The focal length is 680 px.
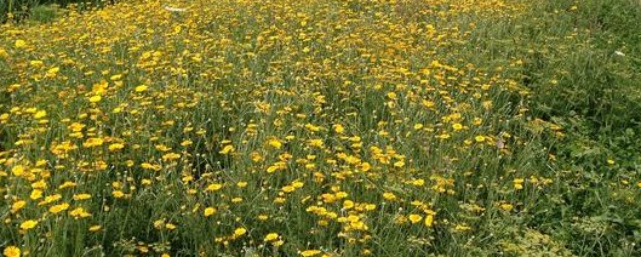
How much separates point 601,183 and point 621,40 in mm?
4018

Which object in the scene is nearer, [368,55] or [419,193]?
[419,193]

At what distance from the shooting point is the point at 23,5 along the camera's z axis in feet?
25.2

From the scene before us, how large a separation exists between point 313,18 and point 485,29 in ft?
5.52

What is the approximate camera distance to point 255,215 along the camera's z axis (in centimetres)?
327

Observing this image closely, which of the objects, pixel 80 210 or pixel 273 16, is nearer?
pixel 80 210

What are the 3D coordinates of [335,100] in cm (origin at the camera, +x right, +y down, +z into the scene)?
(10, -20, 482)

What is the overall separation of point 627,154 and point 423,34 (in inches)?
85.6

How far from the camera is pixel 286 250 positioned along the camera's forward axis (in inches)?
119

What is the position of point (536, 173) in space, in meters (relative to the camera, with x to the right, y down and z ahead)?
(1.26, 0.27, 4.02)

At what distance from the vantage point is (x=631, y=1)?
1001cm

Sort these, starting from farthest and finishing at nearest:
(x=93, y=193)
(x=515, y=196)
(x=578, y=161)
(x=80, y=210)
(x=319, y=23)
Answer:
(x=319, y=23) → (x=578, y=161) → (x=515, y=196) → (x=93, y=193) → (x=80, y=210)

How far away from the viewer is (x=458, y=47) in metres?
6.18

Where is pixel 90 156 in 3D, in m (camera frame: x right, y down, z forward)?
(-1.21, 0.15, 3.55)

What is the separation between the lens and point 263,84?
492 centimetres

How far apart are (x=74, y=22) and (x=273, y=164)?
3.88m

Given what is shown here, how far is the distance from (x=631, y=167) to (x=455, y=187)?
159 cm

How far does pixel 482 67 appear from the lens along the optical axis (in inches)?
219

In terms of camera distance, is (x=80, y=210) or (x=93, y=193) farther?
(x=93, y=193)

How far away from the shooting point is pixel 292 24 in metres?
6.45

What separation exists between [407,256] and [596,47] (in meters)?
4.98

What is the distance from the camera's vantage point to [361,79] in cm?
506

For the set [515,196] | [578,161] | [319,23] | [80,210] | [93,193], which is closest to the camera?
[80,210]
